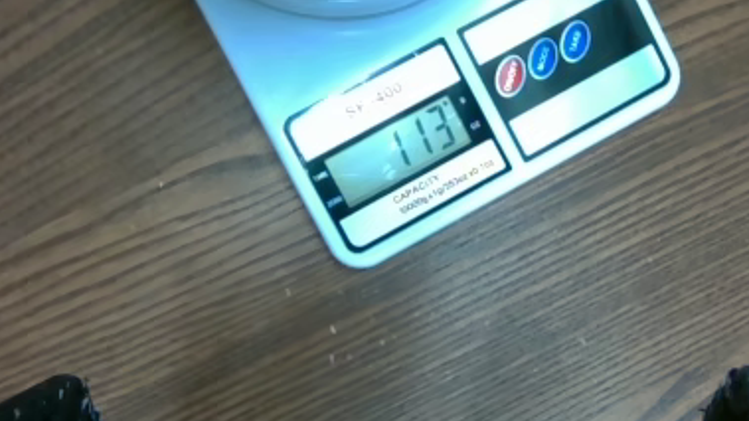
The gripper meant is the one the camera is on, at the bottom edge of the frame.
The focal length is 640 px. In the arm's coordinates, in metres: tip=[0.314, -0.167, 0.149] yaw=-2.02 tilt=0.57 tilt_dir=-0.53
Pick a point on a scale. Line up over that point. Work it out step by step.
Scale: at (439, 68)
Spot straight below the gripper: (385, 320)
Error right in the image ≈ 0.018 m
Error up in the image ≈ 0.093 m
Image right, in the arm's axes = (cos(yaw), sin(yaw)) = (cos(-2.02), sin(-2.02)) = (-0.434, -0.901)
Image up, in the arm's axes = (-sin(yaw), cos(yaw)) = (0.901, -0.434)
Move = error right × image right + error up × image up = 0.018 × (-0.434, -0.901) + 0.093 × (0.901, -0.434) = (0.076, -0.057) m
New position = tip + move = (0.314, -0.167) + (0.076, -0.057) = (0.390, -0.224) m
Distance to move = √(0.076² + (-0.057)²) = 0.095 m
Lined up before the move (within 0.02 m)? 0.095 ≥ 0.02, so no
